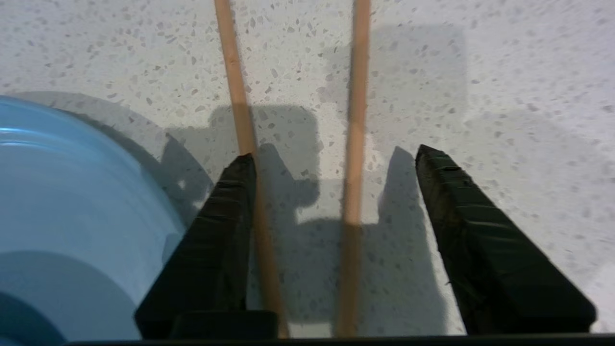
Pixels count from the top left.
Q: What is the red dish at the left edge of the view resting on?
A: The dish is light blue, not red; it's on the speckled counter.
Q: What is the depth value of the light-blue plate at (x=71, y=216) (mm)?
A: Close to 142 millimeters.
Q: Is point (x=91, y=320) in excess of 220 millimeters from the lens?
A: no
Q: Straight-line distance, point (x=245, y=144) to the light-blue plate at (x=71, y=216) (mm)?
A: About 85 millimeters apart.
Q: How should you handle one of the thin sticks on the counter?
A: Grip it gently around its middle so that it doesn't snap or roll away.
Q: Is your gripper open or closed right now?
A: It's open.
